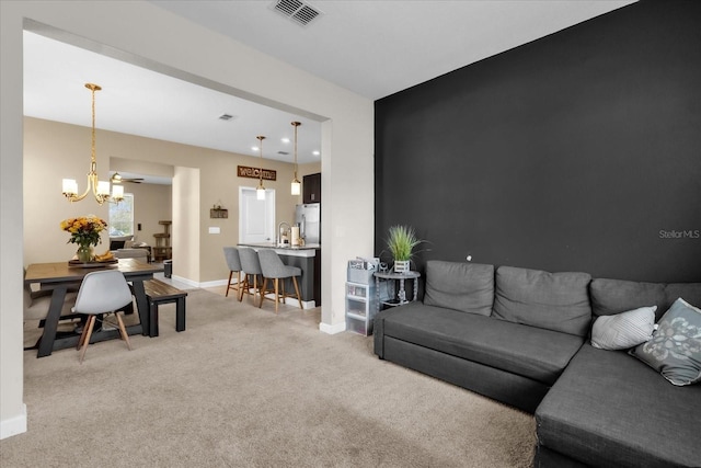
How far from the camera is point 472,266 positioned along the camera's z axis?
3.16 meters

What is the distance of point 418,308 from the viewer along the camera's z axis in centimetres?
316

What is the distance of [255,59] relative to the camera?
3055 millimetres

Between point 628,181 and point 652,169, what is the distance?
152 millimetres

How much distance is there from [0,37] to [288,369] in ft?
9.46

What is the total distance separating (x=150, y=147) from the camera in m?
5.99

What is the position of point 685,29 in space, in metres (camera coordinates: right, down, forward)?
(2.30, -1.41, 2.25)

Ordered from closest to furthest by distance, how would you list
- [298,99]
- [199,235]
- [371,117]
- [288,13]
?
[288,13], [298,99], [371,117], [199,235]

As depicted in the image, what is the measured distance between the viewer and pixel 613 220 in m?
2.53

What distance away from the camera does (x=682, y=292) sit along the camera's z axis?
2.12 m

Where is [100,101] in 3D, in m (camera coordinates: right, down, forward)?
(-3.24, -1.72, 4.23)

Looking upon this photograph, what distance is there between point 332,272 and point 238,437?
2.10m

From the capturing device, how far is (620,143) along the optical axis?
2.50 metres

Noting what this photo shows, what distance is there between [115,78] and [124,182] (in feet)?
28.3

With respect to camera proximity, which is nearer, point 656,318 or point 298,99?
point 656,318

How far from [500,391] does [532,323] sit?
28.0 inches

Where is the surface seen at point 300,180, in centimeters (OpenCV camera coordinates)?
(-129, -139, 845)

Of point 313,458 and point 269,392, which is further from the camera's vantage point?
point 269,392

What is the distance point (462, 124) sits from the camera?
11.1 feet

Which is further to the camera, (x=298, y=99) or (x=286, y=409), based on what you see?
(x=298, y=99)

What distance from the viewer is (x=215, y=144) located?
6445mm

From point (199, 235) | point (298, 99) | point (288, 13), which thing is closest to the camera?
point (288, 13)

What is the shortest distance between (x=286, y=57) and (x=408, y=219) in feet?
7.05
